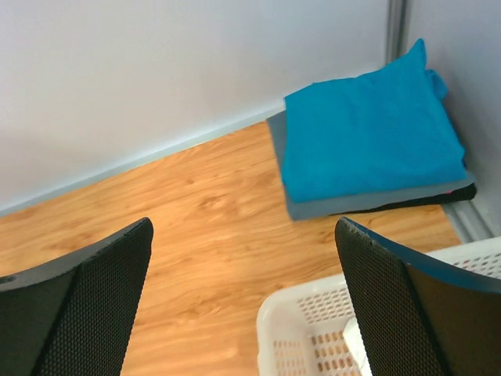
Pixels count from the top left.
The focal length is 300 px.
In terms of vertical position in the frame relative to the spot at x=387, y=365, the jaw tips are further up.
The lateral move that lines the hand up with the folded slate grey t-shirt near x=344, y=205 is 134 mm to the right.
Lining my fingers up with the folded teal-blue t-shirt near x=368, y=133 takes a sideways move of 166 mm to the right.
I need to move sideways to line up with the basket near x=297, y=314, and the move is 64 mm to the right.
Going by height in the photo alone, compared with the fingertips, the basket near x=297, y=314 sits lower.
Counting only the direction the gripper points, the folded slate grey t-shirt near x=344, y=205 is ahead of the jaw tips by 168 mm.
